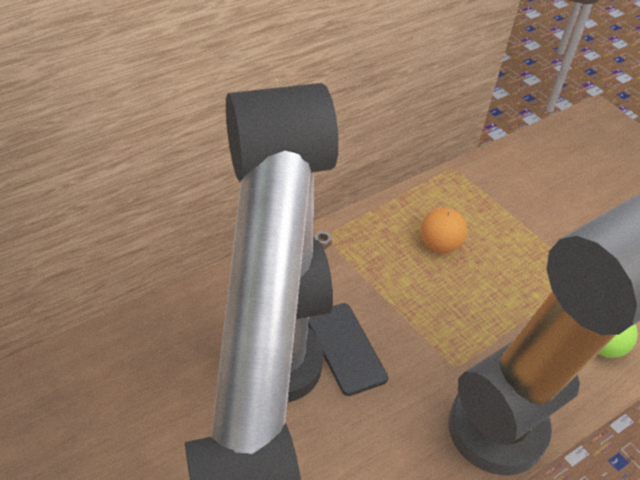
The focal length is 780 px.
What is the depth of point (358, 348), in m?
1.107
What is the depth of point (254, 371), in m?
0.750
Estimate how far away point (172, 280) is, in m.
1.613
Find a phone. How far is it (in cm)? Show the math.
Pixel: (348, 351)
Endpoints: (326, 361), (368, 340)
Size in the image = √((368 - 326)² + (361 - 340)²) = 47 px
True size ≈ 7.0 cm
Distance = focal length × true size / size in the image = 780 × 7.0 / 47 = 116.2 cm
